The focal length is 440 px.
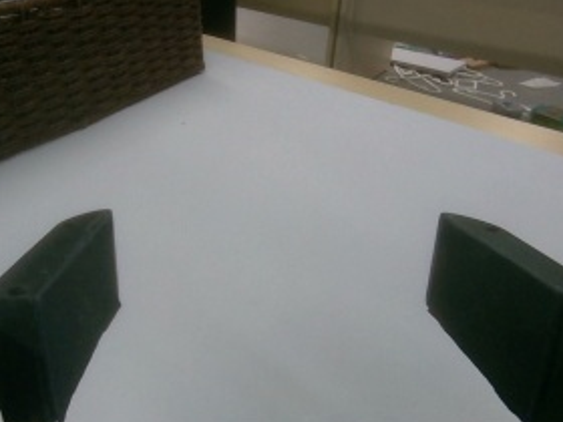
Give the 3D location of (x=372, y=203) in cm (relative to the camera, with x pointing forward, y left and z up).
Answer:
(33.9, -6.8, 0.5)

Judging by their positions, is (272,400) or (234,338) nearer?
(272,400)

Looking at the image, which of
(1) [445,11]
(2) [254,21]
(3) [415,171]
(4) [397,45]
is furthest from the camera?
(4) [397,45]

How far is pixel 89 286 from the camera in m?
0.081

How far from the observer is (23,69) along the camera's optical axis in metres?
0.340

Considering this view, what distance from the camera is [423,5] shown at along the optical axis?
1578 millimetres

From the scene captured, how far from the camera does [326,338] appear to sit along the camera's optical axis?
243 mm

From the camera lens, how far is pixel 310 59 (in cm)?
204.4

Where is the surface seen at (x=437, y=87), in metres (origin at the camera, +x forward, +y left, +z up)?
(2.170, -0.736, 0.592)

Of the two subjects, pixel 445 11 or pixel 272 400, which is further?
pixel 445 11

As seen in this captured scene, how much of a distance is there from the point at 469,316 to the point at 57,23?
0.389 meters

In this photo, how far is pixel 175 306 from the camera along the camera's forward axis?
9.90 inches

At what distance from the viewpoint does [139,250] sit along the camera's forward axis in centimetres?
28.5

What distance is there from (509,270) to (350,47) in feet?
6.525

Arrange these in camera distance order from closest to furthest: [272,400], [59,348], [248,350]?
[59,348]
[272,400]
[248,350]

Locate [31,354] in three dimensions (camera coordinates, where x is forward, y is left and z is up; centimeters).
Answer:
(6.3, 3.8, -2.2)

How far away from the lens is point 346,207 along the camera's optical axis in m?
0.334

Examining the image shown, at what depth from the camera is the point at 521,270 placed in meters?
0.081

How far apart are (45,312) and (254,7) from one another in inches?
82.77

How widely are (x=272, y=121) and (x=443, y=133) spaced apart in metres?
0.162

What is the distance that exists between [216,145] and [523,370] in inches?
13.43

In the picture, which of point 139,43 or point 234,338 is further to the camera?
point 139,43

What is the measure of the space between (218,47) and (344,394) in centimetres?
52.3
